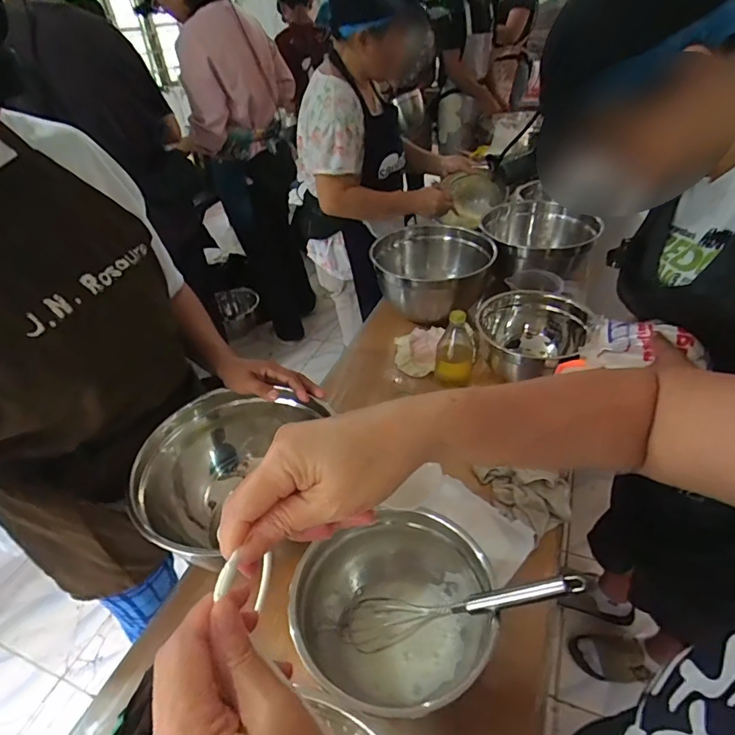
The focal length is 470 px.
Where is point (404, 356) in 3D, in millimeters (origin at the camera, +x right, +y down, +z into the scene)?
(73, -22, 934)

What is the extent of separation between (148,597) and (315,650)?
443 millimetres

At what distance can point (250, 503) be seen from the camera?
24.4 cm

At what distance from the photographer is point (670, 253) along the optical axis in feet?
2.004

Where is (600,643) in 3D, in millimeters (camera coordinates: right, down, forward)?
(549, 650, 1106)

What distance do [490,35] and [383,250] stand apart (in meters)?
1.749

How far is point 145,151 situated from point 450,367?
112.5 centimetres

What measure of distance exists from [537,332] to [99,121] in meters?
1.249

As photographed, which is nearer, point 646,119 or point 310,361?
point 646,119

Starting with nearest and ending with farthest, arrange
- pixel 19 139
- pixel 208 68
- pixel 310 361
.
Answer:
pixel 19 139 < pixel 208 68 < pixel 310 361

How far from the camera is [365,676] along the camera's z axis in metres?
0.520

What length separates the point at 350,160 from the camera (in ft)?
3.769

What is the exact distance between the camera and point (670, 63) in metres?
0.463

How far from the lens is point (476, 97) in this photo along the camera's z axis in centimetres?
225.6

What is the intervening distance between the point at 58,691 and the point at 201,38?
185.9cm

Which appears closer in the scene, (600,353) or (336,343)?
(600,353)

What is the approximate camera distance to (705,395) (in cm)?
28.7

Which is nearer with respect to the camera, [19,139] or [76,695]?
[19,139]

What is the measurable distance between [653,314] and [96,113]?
1397 mm

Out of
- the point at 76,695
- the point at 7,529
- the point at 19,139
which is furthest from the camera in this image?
the point at 76,695

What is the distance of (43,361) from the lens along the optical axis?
1.645ft

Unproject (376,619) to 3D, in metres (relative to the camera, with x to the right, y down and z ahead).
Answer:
(0.011, 0.292, 0.545)

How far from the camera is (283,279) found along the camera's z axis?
221.4 cm
